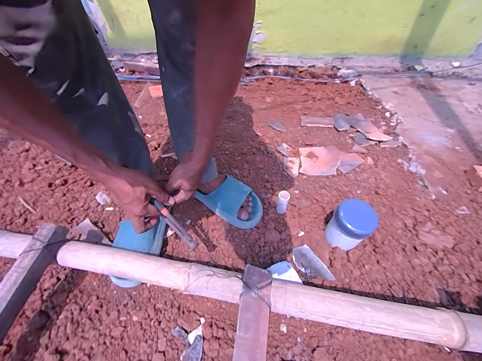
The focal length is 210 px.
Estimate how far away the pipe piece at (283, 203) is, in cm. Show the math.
Edge pixels: (285, 190), (278, 213)
True span ≈ 7.2 cm
Span in the image = √((285 - 278)² + (213 - 190)²) = 24 px
Distance = focal length · true span / span in the image = 210 · 7.2 / 24 = 63.0 cm
